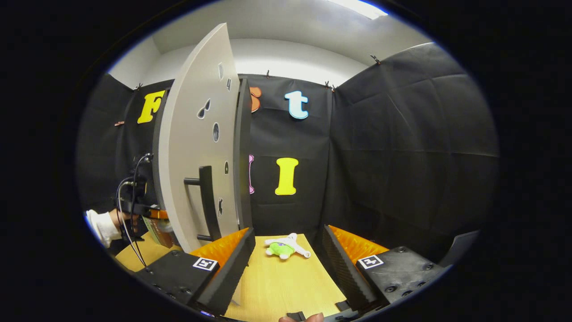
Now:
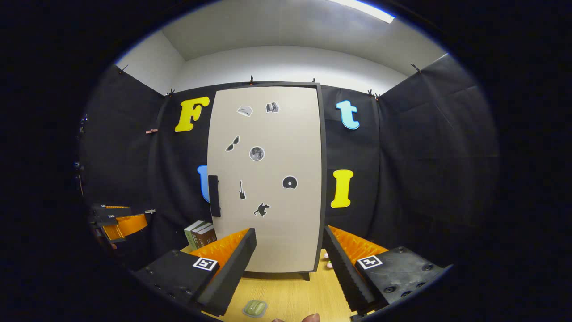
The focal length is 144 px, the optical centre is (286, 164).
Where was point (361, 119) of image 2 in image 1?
[311, 109]
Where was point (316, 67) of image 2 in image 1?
[275, 59]
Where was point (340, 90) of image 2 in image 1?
[294, 81]
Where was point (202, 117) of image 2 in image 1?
[160, 109]
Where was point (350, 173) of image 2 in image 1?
[295, 162]
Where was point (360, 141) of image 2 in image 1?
[309, 131]
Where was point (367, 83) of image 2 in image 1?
[325, 74]
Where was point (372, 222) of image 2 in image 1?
[322, 212]
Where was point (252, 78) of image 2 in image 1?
hidden
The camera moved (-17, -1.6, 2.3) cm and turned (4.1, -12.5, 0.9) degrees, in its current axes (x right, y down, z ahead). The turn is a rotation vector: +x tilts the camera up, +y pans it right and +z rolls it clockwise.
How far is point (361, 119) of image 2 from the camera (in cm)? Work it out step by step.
Match in image 1: (311, 109)
Lens distortion: too large to triangulate
Depth by eye ≈ 94.0 cm
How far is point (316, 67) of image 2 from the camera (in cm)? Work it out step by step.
Match in image 1: (275, 59)
Lens distortion: too large to triangulate
Depth by eye ≈ 95.4 cm
